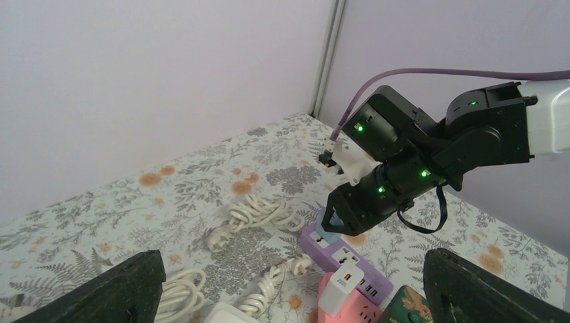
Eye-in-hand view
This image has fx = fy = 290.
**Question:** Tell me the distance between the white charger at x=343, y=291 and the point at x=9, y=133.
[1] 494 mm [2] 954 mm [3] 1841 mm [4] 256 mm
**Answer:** 1

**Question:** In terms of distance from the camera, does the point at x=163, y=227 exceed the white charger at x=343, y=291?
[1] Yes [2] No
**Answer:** 1

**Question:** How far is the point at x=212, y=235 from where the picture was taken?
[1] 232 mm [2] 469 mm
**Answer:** 2

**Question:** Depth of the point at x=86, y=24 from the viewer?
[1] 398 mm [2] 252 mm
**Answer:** 1

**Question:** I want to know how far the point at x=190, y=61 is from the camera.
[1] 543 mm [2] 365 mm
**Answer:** 1

